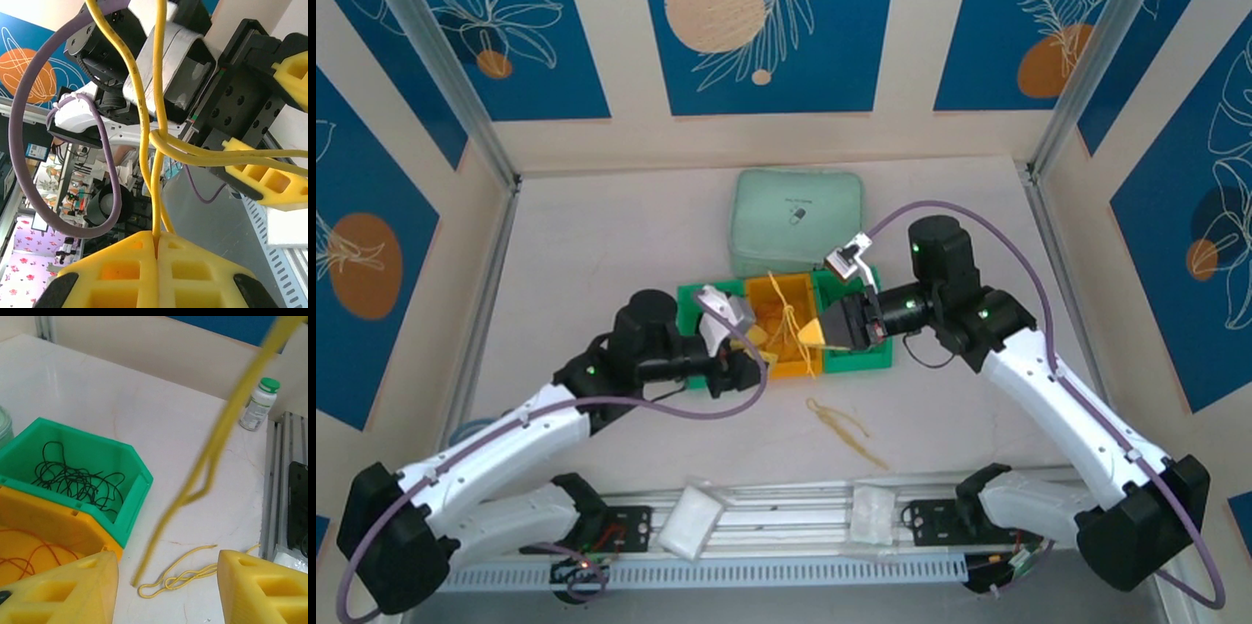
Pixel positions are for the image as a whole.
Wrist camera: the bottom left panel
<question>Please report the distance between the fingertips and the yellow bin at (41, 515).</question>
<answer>0.220 m</answer>
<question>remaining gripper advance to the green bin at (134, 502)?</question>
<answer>0.212 m</answer>
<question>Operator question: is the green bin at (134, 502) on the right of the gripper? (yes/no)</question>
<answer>no</answer>
